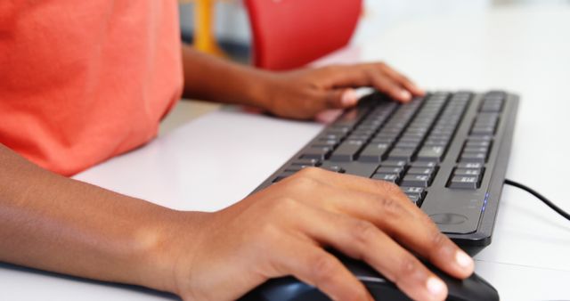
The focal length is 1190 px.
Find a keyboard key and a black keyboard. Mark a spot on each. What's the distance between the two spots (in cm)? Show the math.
Keyboard key: at (346, 150), depth ≈ 97.7 cm
Black keyboard: at (425, 155), depth ≈ 95.2 cm
Gap in the image plane ≈ 6.1 cm
Depth gap = 97.7 − 95.2 = 2.5 cm
Straight-line distance = √(gap in the image plane² + depth gap²) = √(6.1² + 2.5²) = 6.6 cm
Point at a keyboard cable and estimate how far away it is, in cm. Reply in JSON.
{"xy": [539, 197], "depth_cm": 89.4}
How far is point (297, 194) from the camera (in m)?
0.758
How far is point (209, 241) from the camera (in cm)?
75.2
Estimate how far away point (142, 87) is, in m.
1.055
